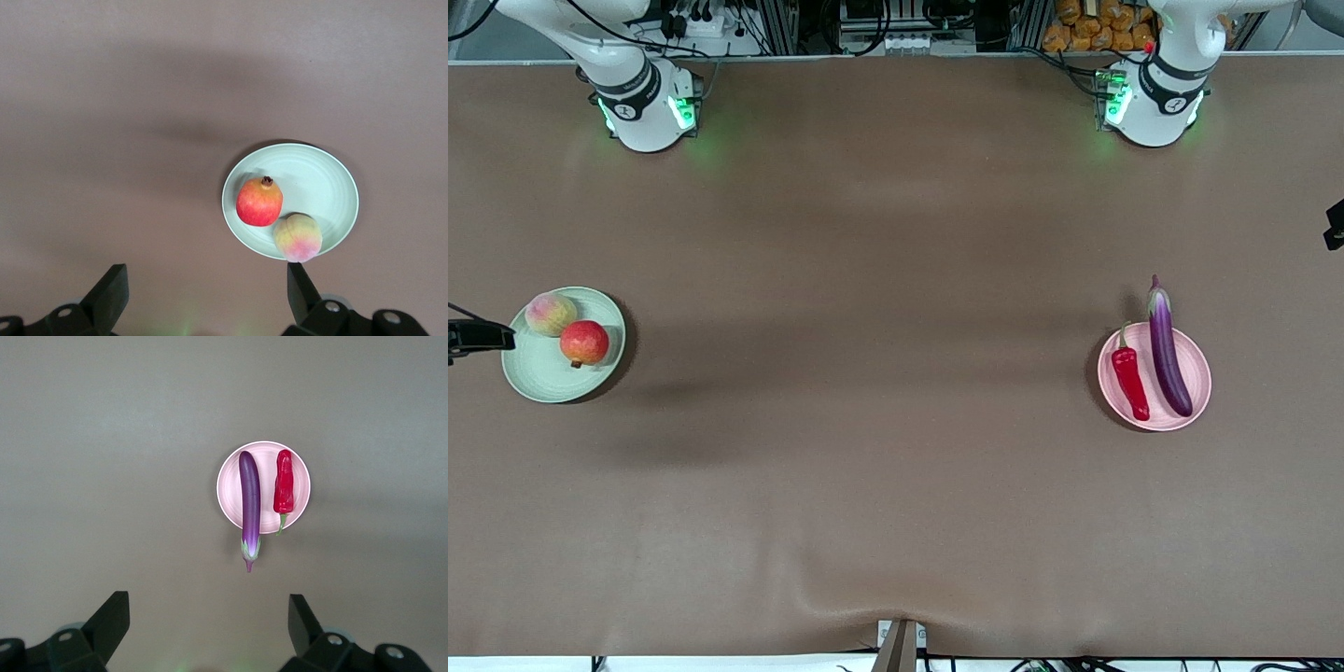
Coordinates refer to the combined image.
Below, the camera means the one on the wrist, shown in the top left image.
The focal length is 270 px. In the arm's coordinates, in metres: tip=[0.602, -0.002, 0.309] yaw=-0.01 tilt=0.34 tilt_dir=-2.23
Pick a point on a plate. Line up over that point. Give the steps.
Plate: at (323, 187)
Going straight down, the gripper lands at: (255, 136)
Gap right in the picture ≈ 0.117 m
Gap up in the picture ≈ -0.085 m
Picture right, in the arm's axes = (cos(yaw), sin(yaw)) = (cos(-0.01), sin(-0.01)) = (1.000, -0.010)
Picture up, in the arm's axes = (-sin(yaw), cos(yaw)) = (0.010, 1.000)
Move = gap right × picture right + gap up × picture up = 0.117 × (1.000, -0.010) + (-0.085) × (0.010, 1.000) = (0.116, -0.086) m
Target = tip + move = (0.602, -0.002) + (0.116, -0.086) = (0.718, -0.088) m
Length of the move = √(0.116² + (-0.086)²) = 0.144 m
Lined up already (within 0.02 m)? 0.144 ≥ 0.02, so no
